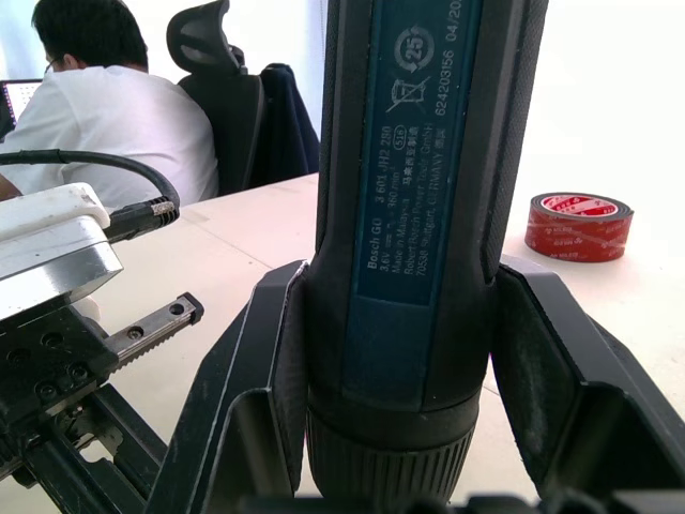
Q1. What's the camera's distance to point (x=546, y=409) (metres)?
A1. Approx. 0.063 m.

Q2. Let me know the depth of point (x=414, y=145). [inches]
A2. Approx. 2.6 in.

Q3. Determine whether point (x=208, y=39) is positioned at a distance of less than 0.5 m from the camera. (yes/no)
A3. No.

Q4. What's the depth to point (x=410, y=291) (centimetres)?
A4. Approx. 7.1 cm.

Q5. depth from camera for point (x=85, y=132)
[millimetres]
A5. Approx. 823 mm.

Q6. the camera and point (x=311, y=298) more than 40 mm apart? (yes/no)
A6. Yes.

